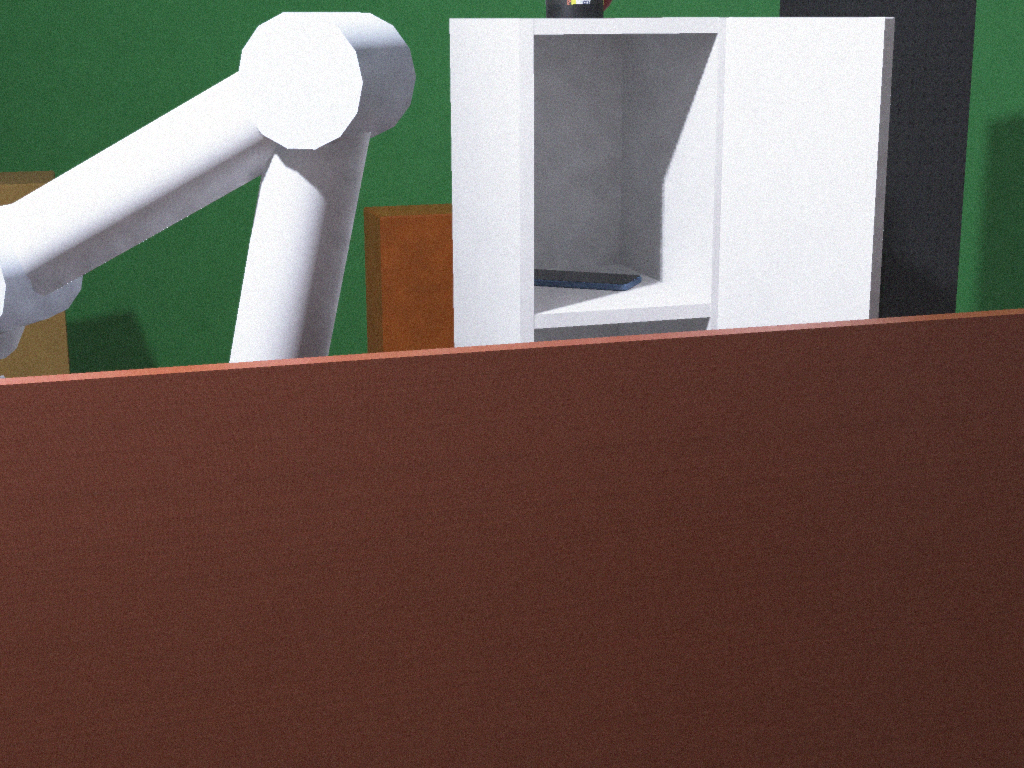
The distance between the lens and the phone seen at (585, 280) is 1.76 m.
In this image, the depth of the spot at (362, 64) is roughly 1.14 m.
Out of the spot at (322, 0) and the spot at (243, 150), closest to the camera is the spot at (243, 150).
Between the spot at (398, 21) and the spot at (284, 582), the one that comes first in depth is the spot at (284, 582).
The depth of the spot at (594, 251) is 1.91 m.
